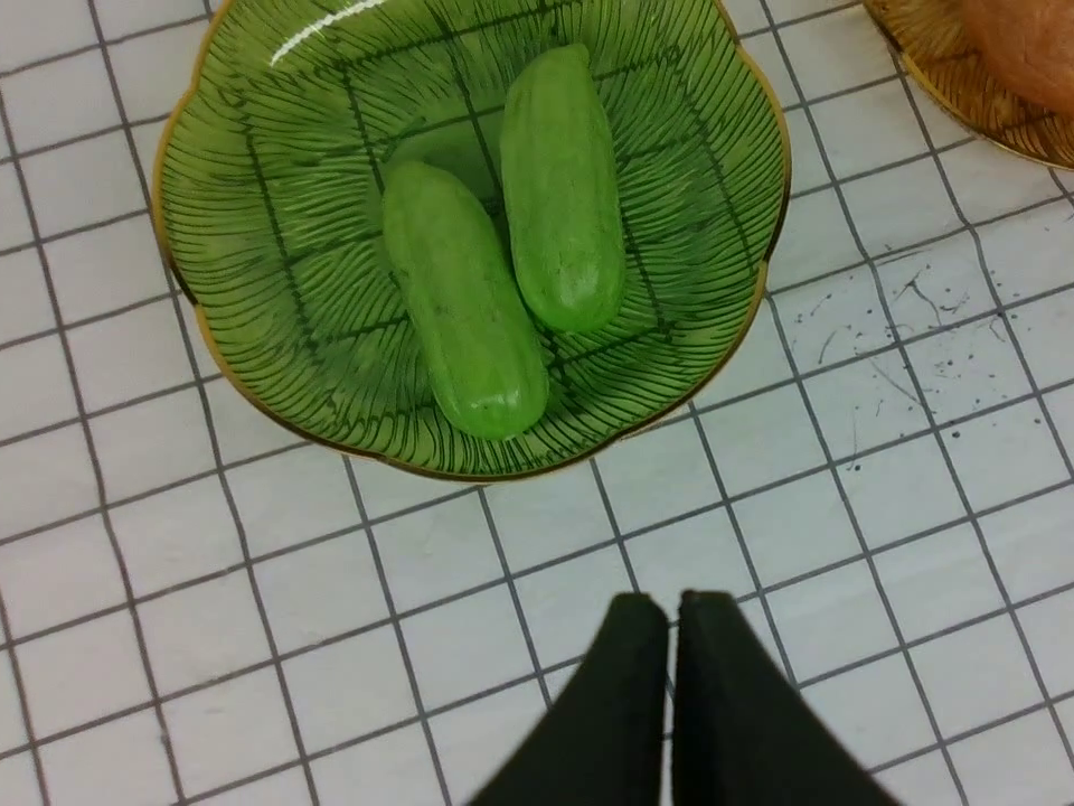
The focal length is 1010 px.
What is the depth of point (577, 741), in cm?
8.3
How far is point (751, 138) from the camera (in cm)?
42.6
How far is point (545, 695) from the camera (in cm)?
40.3
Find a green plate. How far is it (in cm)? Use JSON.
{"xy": [337, 85], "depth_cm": 44.3}
